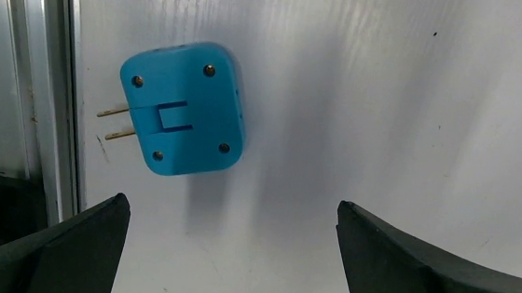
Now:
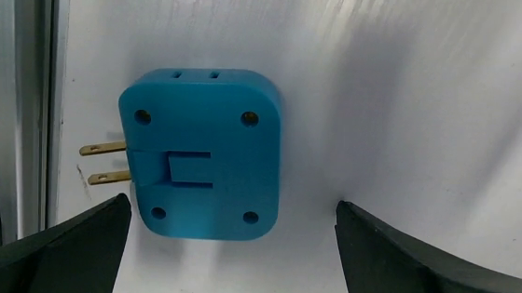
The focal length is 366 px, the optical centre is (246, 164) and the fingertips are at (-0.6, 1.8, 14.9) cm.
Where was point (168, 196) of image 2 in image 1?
[162, 141]
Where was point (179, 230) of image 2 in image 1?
[174, 168]
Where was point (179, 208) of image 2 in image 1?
[171, 149]
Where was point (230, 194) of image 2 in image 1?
[206, 132]
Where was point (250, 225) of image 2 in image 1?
[225, 154]
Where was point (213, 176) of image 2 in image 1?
[192, 119]
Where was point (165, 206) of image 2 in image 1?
[161, 149]
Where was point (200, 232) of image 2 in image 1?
[190, 167]
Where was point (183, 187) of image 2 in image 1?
[172, 132]
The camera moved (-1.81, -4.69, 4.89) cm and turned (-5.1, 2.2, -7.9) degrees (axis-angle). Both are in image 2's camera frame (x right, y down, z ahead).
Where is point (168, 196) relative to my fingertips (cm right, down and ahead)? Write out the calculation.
In image 1: (162, 141)
Lens distortion: small
With the camera's turn undone = (162, 141) rotated by (5.1, -2.2, 7.9) degrees = (152, 95)
Parallax in y = 95 - 196 = -101 px
Pixels from centre = 95 - 164 = -69 px
Depth = (focal length · move down - pixels from centre · move ahead) / parallax = (366 · (-4.69) - (-69) · 4.89) / (-101) = (-1716.54 - (-337.41)) / (-101) = -1379.13 / (-101) = 13.7 cm
Right of the camera = (x - centre x) · depth / focal length = (168 - 246) · 13.7 / 366 = -2.9 cm
Down from the camera = (y - centre y) · depth / focal length = (196 - 164) · 13.7 / 366 = 1.2 cm
Offset = (right, down, depth) - fingertips = (-2.9, 1.2, 13.7) - (-0.6, 1.8, 14.9) = (-2.3, -0.6, -1.2) cm
Would closing now pinch that exact spot? maybe
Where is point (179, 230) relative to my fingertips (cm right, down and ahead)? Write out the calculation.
In image 1: (174, 168)
Lens distortion: small
With the camera's turn undone = (174, 168) rotated by (5.1, -2.2, 7.9) degrees = (161, 124)
Parallax in y = 124 - 230 = -106 px
Pixels from centre = 124 - 164 = -40 px
Depth = (focal length · move down - pixels from centre · move ahead) / parallax = (366 · (-4.69) - (-40) · 4.89) / (-106) = (-1716.54 - (-195.6)) / (-106) = -1520.94 / (-106) = 14.3 cm
Right of the camera = (x - centre x) · depth / focal length = (179 - 246) · 14.3 / 366 = -2.6 cm
Down from the camera = (y - centre y) · depth / focal length = (230 - 164) · 14.3 / 366 = 2.6 cm
Offset = (right, down, depth) - fingertips = (-2.6, 2.6, 14.3) - (-0.6, 1.8, 14.9) = (-2.0, 0.8, -0.6) cm
Would closing now pinch that exact spot? maybe
